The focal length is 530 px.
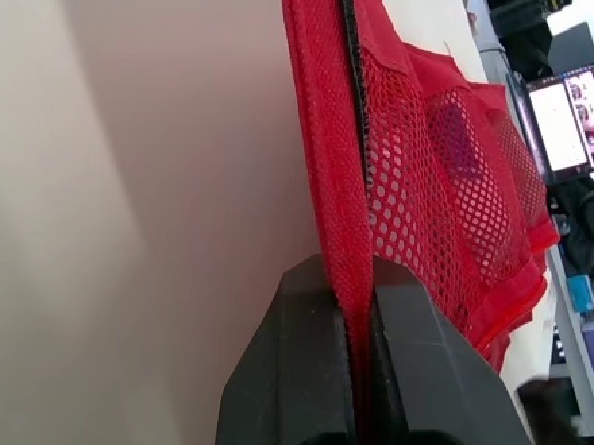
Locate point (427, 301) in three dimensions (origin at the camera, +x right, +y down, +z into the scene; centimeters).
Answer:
(1.7, 1.0, 7.0)

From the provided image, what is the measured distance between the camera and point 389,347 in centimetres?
6.4

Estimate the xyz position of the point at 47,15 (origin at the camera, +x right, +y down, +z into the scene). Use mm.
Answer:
(-47, -39, 100)

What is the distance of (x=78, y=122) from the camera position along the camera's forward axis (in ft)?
0.323

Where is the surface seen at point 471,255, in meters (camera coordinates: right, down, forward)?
(0.061, 0.012, 0.186)

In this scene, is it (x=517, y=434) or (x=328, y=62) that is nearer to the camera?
(x=517, y=434)

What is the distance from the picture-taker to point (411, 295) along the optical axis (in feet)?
0.232

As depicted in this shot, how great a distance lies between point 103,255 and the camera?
0.303 ft

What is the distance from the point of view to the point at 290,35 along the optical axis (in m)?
0.078

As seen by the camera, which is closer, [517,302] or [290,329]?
[290,329]

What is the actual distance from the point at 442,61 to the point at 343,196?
18.1 cm

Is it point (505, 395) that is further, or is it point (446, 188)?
point (446, 188)

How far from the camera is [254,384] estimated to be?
63 millimetres

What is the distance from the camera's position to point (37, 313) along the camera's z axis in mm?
80

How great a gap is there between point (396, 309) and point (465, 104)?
158 millimetres

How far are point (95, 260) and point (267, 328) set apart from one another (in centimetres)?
3.9

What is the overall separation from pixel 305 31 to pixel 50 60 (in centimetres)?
5.1

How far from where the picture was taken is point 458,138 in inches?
7.73

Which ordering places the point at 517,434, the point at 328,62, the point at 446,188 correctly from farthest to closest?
1. the point at 446,188
2. the point at 328,62
3. the point at 517,434

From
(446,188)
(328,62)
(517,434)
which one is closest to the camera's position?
(517,434)

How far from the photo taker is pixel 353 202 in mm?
74

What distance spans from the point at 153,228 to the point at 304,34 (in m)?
0.048
